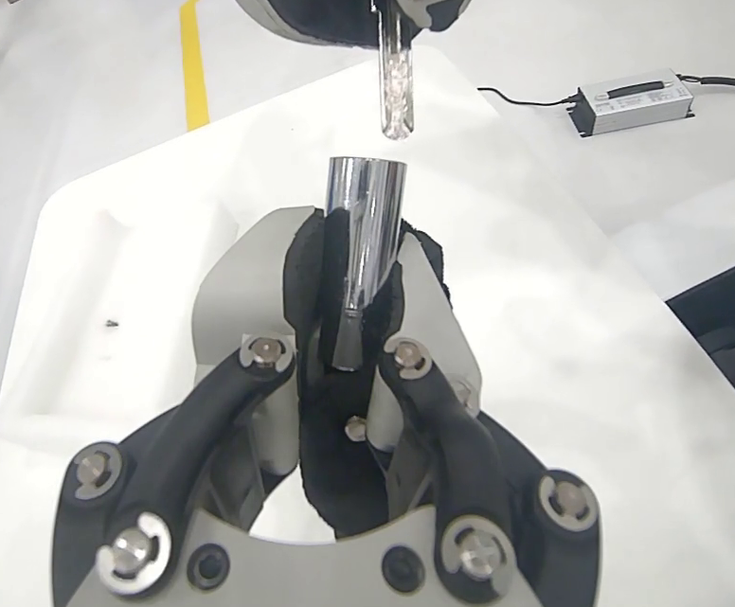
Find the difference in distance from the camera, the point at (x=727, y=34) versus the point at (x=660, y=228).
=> about 26.0 in
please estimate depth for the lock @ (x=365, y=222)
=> about 4.0 in
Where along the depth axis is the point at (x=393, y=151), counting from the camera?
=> about 19.5 in
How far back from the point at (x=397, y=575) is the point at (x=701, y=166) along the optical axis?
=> about 42.6 in
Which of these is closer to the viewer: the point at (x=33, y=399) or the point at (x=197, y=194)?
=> the point at (x=33, y=399)
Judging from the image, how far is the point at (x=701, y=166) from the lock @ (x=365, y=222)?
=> about 54.0 in
